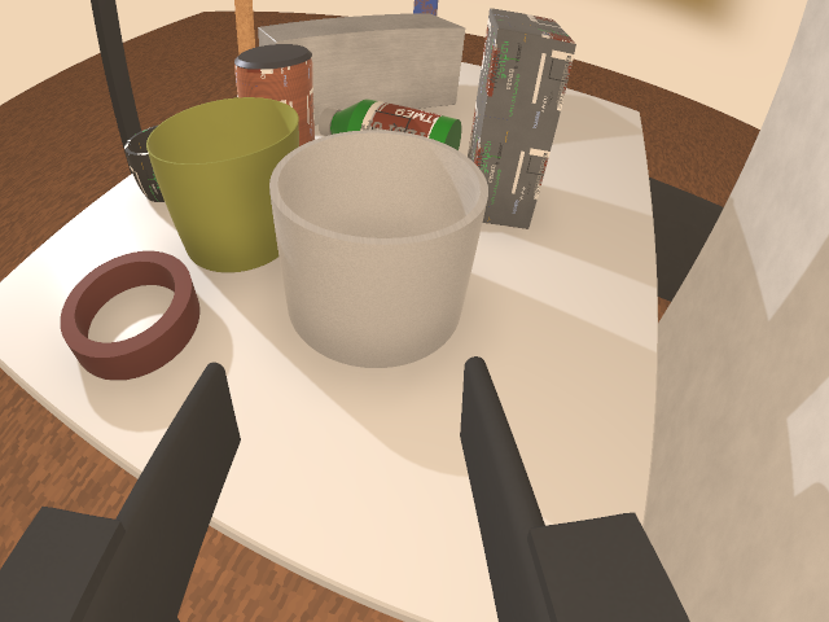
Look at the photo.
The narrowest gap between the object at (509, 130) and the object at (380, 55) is 0.16 meters.
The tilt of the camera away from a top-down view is 43 deg.
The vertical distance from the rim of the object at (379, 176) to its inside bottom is 0.09 meters.
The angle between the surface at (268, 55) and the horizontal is 0 deg.
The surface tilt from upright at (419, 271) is 0 deg.
